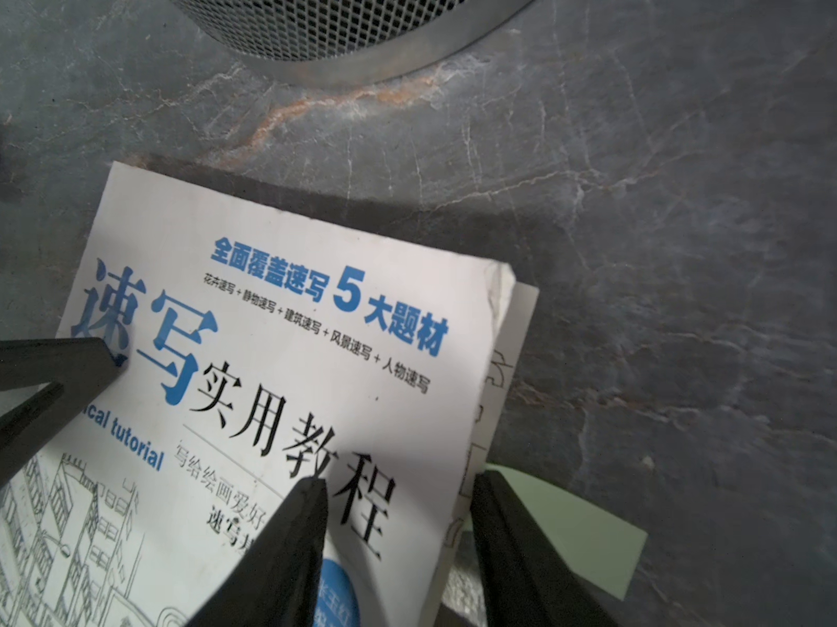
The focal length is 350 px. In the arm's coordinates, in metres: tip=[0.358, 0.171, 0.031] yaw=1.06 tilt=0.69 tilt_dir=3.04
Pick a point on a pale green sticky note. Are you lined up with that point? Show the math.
Pale green sticky note: at (600, 545)
Going straight down, the gripper lands at: (401, 505)
Error right in the image ≈ 0.052 m
Error up in the image ≈ -0.011 m
Image right, in the arm's axes = (cos(yaw), sin(yaw)) = (cos(1.06), sin(1.06)) = (0.489, 0.872)
Image up, in the arm's axes = (-sin(yaw), cos(yaw)) = (-0.872, 0.489)
Move = error right * image right + error up * image up = 0.052 * (0.489, 0.872) + (-0.011) * (-0.872, 0.489) = (0.035, 0.040) m
New position = tip + move = (0.358, 0.171) + (0.035, 0.040) = (0.393, 0.211) m
Length of the move = sqrt(0.035^2 + 0.040^2) = 0.053 m
Lined up (within 0.02 m)? 0.053 >= 0.02, so no
